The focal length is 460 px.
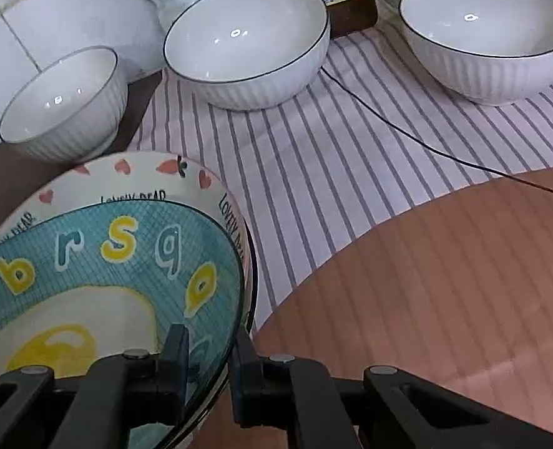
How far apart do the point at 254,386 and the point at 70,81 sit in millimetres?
382

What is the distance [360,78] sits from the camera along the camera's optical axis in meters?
0.34

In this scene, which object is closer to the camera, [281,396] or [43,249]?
[281,396]

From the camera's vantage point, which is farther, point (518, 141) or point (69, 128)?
point (69, 128)

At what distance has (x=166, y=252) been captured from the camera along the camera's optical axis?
0.21 m

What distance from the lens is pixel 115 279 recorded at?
21.2cm

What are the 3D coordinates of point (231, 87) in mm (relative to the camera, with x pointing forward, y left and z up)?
(285, 27, 87)

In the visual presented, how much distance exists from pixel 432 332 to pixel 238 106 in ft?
0.65

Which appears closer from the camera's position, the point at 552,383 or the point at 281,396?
the point at 281,396

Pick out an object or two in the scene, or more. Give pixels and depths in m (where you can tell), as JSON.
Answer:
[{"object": "pink mat", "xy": [492, 289], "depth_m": 0.212}, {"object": "blue plate", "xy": [61, 301], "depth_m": 0.217}, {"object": "thin cable", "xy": [430, 149]}]

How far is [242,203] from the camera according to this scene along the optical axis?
291 mm

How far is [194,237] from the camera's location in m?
0.20

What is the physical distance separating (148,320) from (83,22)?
330mm

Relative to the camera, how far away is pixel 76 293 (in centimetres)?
21.8

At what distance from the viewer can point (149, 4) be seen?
15.23 inches

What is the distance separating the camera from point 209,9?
1.112 ft

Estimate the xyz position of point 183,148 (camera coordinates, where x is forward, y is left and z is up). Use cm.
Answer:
(33.9, 6.9, 5.8)

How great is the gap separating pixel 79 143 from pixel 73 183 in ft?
0.20
